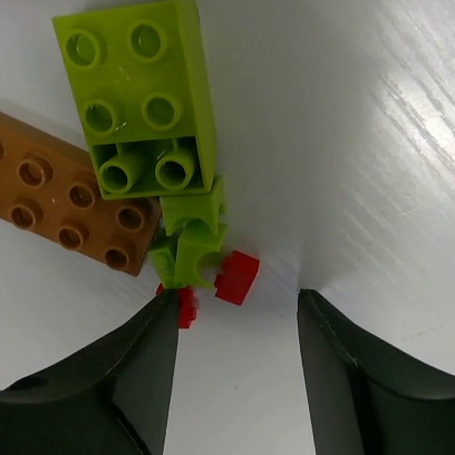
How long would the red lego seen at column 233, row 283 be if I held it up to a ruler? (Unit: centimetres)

1.7 centimetres

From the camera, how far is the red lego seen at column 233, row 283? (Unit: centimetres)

14.8 centimetres

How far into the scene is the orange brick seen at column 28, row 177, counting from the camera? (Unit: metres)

0.134 metres

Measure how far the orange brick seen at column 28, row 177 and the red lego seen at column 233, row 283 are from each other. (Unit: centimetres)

7.3 centimetres

